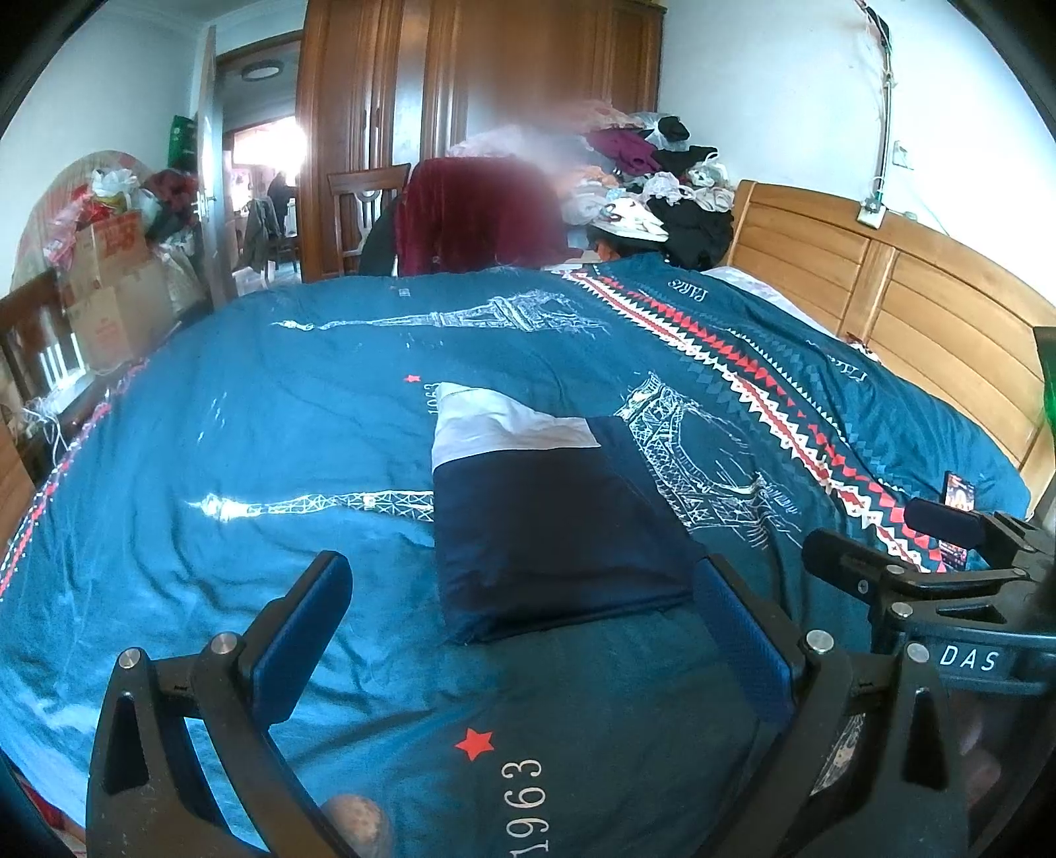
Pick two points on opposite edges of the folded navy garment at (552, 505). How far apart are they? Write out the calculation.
Actual size ≈ 26.7 cm
Endpoints: (433, 514), (663, 498)
Size in the image = √((663 − 433)² + (514 − 498)²) = 231 px
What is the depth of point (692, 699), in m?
0.275
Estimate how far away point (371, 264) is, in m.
1.503
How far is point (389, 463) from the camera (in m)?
0.506
